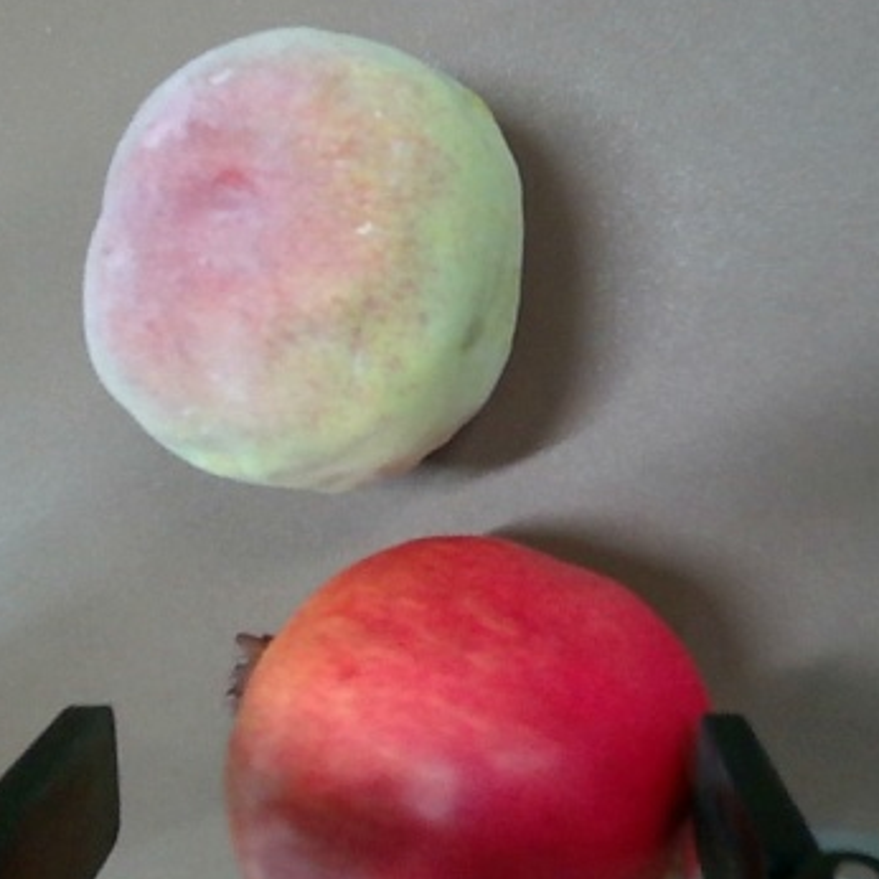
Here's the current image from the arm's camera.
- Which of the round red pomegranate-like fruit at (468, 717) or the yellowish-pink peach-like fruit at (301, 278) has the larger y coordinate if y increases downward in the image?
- the round red pomegranate-like fruit
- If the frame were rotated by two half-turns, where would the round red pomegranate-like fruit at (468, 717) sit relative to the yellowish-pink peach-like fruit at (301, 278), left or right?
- right
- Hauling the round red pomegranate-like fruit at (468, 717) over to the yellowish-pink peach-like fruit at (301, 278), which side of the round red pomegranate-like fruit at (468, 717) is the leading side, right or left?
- left
